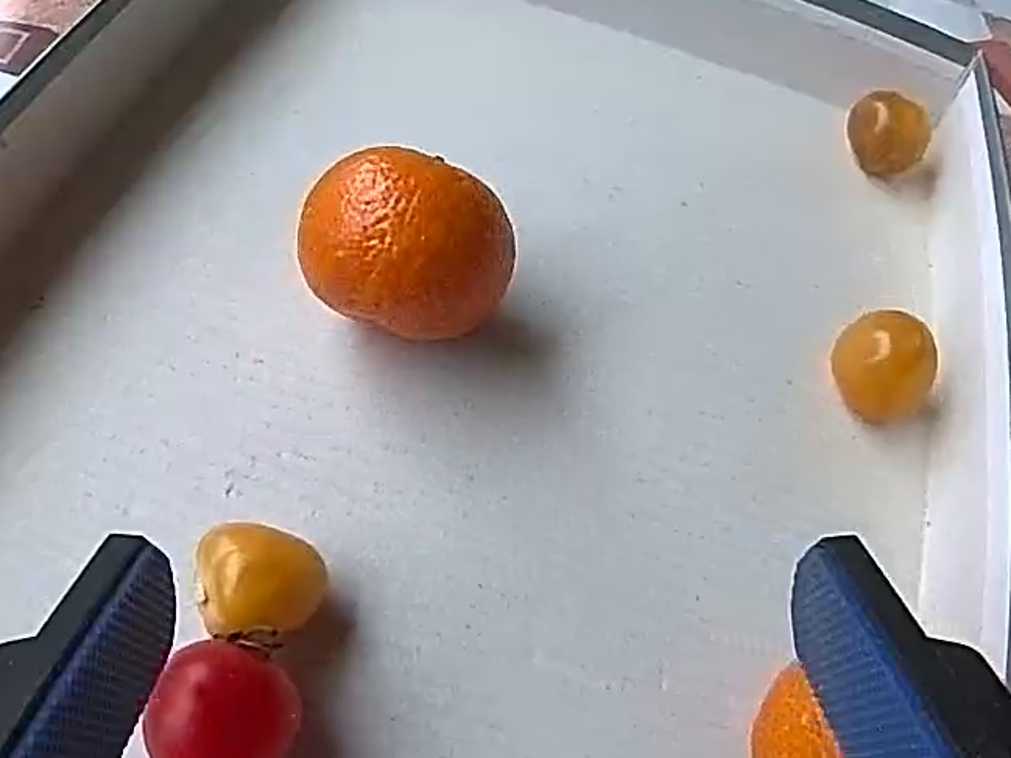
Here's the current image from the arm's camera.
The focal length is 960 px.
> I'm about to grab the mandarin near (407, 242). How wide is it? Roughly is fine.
39 mm.
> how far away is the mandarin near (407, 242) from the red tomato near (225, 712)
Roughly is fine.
82 mm.
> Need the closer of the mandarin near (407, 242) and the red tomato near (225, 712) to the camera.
The red tomato.
